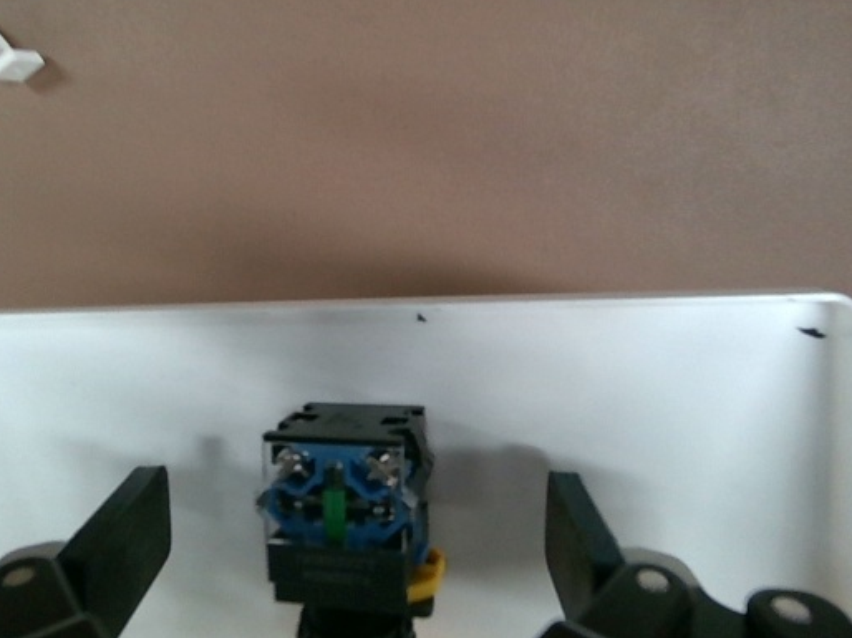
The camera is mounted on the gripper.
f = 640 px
What's the depth of the white curved clip in this frame? Answer in a sentence. -> The white curved clip has a depth from the camera of 38.4 centimetres.
Tell me how to nudge the arm so it's aiming right at the white curved clip. Answer in a sentence. -> The sideways and vertical offset from the gripper's axis to the white curved clip is 22.9 centimetres to the left and 14.6 centimetres up.
